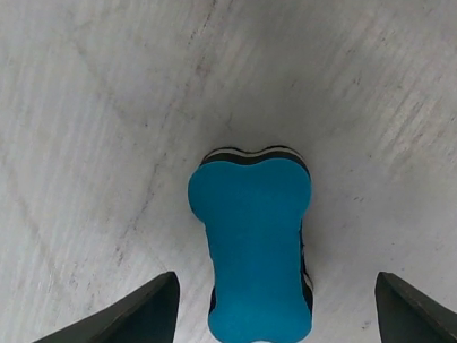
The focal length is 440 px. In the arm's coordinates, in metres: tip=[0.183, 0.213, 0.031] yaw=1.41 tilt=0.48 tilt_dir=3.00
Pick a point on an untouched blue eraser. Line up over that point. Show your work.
Untouched blue eraser: at (251, 249)
Where the gripper would land: (275, 277)
Error right in the image ≈ -0.008 m
Error up in the image ≈ 0.011 m
Image right, in the arm's axes = (cos(yaw), sin(yaw)) = (cos(1.41), sin(1.41)) = (0.160, 0.987)
Image up, in the arm's axes = (-sin(yaw), cos(yaw)) = (-0.987, 0.160)
Move = error right · image right + error up · image up = -0.008 · (0.160, 0.987) + 0.011 · (-0.987, 0.160) = (-0.012, -0.006) m
New position = tip + move = (0.183, 0.213) + (-0.012, -0.006) = (0.171, 0.207) m
Length of the move = √((-0.012)² + (-0.006)²) = 0.013 m
Already lined up (within 0.02 m)? 0.013 < 0.02, so yes
